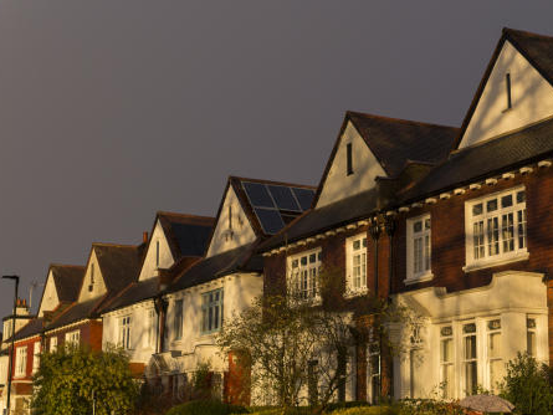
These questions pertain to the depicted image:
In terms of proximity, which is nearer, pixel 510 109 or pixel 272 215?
pixel 510 109

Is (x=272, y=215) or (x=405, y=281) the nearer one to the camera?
(x=405, y=281)

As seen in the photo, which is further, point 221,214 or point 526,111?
point 221,214

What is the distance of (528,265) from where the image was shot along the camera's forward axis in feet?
90.0

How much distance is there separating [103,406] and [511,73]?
18.6m

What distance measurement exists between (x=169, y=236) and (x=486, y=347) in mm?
27100

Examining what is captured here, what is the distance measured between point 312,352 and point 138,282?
83.1ft

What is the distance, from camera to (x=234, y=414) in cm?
2741

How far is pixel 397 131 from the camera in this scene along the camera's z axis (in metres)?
37.9

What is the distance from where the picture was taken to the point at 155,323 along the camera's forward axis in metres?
50.7

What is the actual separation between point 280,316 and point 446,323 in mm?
4655

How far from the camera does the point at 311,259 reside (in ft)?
126

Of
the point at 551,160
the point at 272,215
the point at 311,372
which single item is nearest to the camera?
the point at 551,160

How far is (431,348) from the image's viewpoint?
28996 millimetres

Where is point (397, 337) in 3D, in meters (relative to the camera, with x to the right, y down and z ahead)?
(3.47, 3.74, 30.09)

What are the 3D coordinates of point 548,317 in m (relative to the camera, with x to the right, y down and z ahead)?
(6.97, 2.83, 26.43)

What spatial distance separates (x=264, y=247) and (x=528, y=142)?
562 inches

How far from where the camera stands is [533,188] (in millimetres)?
27538

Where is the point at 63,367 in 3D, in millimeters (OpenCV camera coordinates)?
(-7424, 5599, 38044)

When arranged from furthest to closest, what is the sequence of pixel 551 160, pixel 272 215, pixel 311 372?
1. pixel 272 215
2. pixel 311 372
3. pixel 551 160

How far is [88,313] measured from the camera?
58.3 metres

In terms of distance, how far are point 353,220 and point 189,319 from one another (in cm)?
1488

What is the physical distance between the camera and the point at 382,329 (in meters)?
30.3
